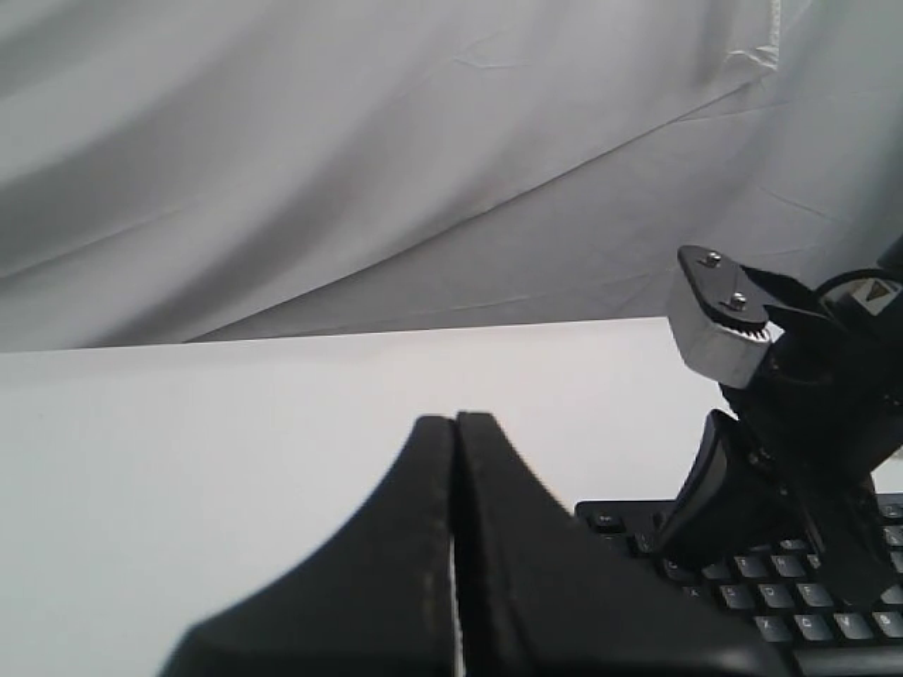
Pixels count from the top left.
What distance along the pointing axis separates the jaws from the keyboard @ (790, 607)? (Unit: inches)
around 3.9 inches

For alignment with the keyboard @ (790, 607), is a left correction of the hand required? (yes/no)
no

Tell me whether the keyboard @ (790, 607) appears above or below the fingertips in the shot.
below

